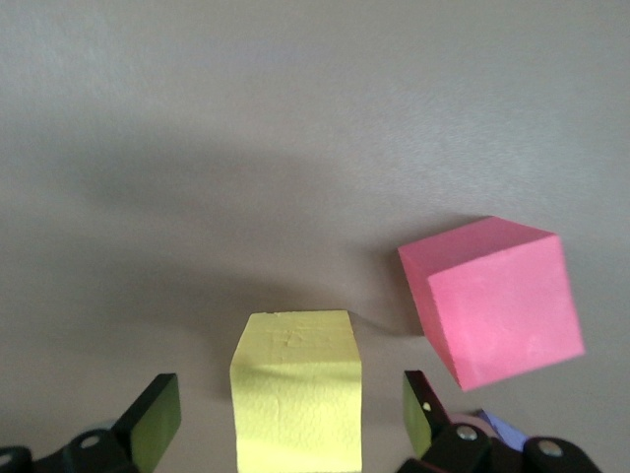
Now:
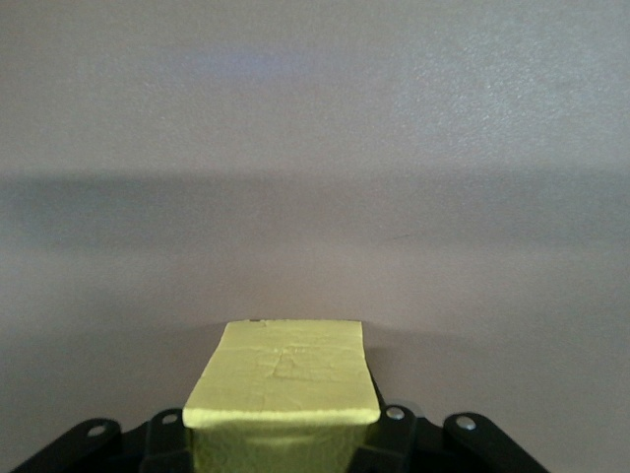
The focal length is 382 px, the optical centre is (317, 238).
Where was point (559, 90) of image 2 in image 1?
[31, 220]
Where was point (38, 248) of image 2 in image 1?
out of view
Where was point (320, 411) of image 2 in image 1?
moved
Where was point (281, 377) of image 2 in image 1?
moved
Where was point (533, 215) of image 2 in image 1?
[12, 295]
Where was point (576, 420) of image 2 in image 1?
[43, 444]
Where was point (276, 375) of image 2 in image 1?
moved
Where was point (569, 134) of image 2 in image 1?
[37, 250]
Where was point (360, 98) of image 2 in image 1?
out of view
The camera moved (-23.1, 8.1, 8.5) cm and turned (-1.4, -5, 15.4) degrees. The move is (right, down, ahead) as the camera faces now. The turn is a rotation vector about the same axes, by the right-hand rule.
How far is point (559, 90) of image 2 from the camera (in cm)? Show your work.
Match in image 1: (31, 220)
Lens distortion: small
Corrected for the turn = (31, 220) rotated by (1.4, 5, -15.4) degrees = (84, 280)
Parallax in x = 84 - 559 = -475 px
Pixels from centre = 84 - 317 = -233 px
Depth = (focal length * move right - pixels from centre * move ahead) / parallax = (382 * (-23.1) - (-233) * 8.5) / (-475) = (-8824.2 - (-1980.5)) / (-475) = -6843.7 / (-475) = 14.4 cm
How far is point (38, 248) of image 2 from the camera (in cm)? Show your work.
Match in image 1: out of view, so can't triangulate
Estimated depth: about 15.9 cm
